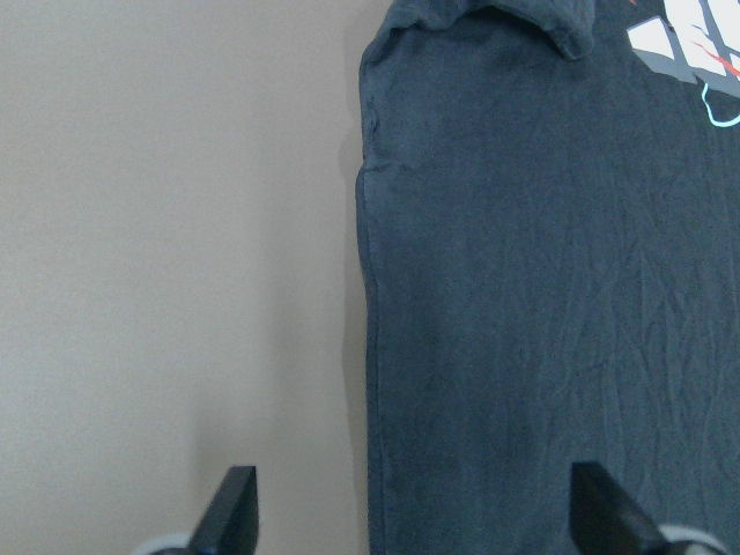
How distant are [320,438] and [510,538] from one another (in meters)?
0.115

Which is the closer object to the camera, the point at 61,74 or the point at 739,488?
the point at 61,74

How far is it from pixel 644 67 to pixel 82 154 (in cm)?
37.6

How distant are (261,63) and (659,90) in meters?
0.291

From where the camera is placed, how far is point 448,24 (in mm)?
329

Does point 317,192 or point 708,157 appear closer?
point 317,192

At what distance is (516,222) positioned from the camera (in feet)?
1.053

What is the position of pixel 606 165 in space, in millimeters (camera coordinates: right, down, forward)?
(157, -76, 358)

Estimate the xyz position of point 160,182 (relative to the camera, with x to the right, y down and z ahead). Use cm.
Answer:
(-10.0, -4.7, 25.7)

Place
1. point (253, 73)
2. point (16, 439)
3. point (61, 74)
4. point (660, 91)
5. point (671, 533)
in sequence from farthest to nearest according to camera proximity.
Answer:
1. point (660, 91)
2. point (671, 533)
3. point (253, 73)
4. point (61, 74)
5. point (16, 439)

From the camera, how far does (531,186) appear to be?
332mm

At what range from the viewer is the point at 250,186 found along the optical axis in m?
0.271

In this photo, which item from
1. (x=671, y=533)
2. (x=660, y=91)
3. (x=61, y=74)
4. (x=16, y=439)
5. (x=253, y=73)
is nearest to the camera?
(x=16, y=439)

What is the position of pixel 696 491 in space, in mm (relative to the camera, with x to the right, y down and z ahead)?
(197, 128, 324)

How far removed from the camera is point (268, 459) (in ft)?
0.818

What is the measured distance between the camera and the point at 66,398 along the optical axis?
227mm

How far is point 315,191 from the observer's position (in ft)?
0.929

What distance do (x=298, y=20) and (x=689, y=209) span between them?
0.290 meters

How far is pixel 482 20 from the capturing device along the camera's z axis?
1.119 feet

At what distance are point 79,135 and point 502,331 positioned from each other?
0.234 metres

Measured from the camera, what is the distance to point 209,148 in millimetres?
268

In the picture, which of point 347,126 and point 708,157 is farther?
point 708,157

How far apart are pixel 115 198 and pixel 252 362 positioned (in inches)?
3.90
